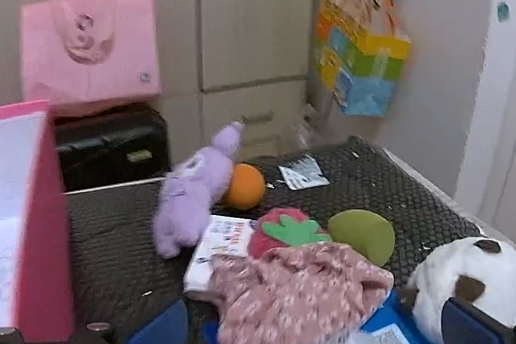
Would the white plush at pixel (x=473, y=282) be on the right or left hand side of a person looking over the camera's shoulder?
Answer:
Right.
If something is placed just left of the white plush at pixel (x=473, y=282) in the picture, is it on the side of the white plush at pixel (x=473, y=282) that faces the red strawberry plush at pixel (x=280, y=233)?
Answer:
Yes.
